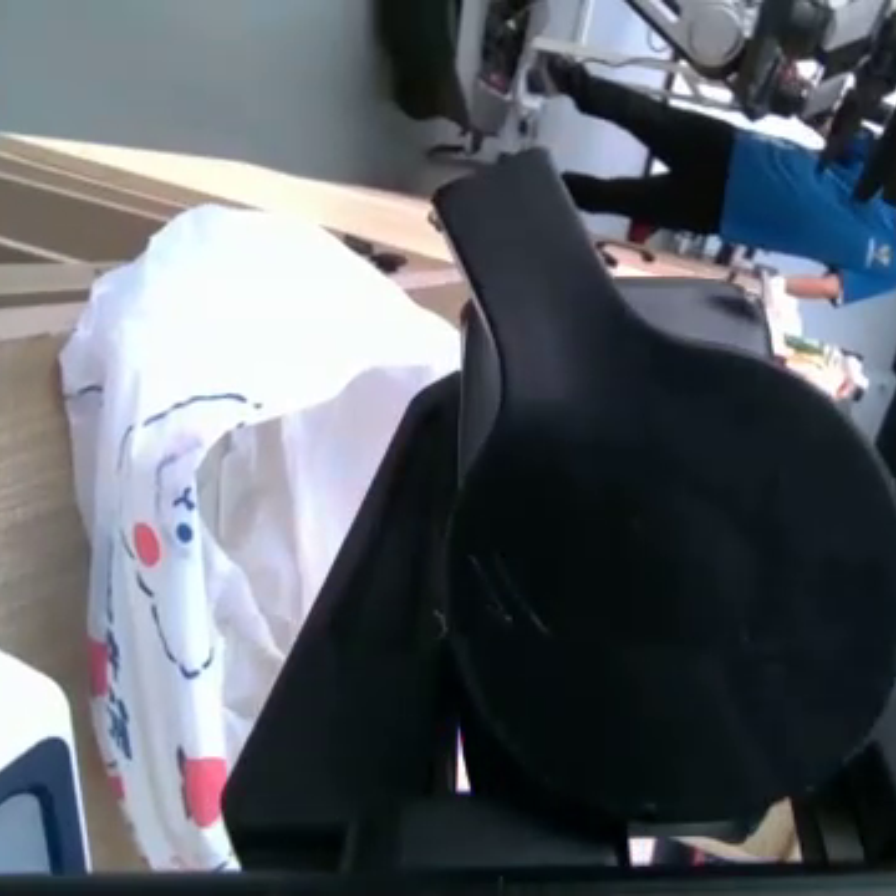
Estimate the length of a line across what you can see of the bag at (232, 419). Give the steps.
True span ≈ 22.0 cm
Opposite edges: (95, 727), (318, 227)
Apparent span = √((318 − 95)² + (727 − 227)²) = 547 px
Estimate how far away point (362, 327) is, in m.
0.315
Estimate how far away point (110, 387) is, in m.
0.260
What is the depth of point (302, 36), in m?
1.521
